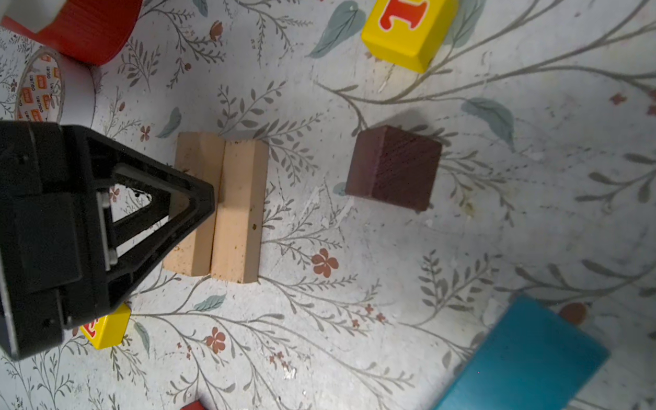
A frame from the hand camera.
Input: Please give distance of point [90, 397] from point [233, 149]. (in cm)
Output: 23.3 cm
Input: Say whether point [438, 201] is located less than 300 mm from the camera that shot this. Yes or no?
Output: yes
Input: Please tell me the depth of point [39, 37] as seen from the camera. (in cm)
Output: 24.8 cm
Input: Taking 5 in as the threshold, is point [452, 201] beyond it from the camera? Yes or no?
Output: yes
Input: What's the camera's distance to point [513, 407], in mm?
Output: 130 mm
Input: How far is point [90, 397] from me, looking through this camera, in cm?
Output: 25.9 cm
